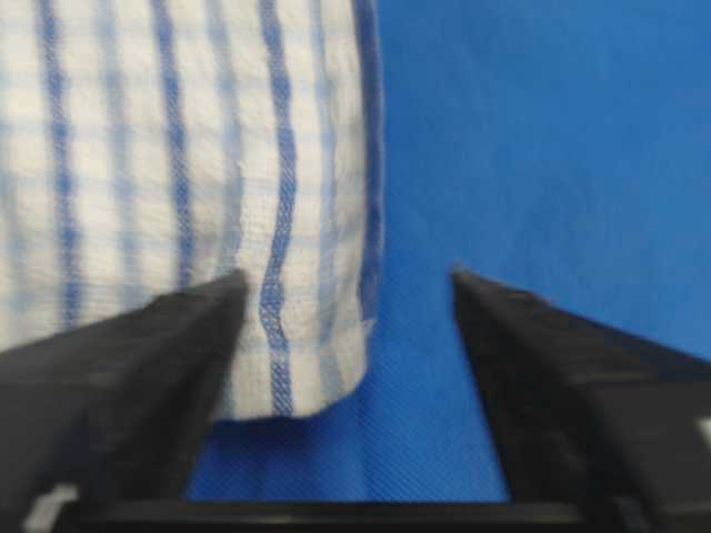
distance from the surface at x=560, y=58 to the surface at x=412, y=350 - 9.9 cm
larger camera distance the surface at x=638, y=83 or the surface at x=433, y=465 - the surface at x=638, y=83
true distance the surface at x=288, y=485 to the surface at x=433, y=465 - 3.6 cm
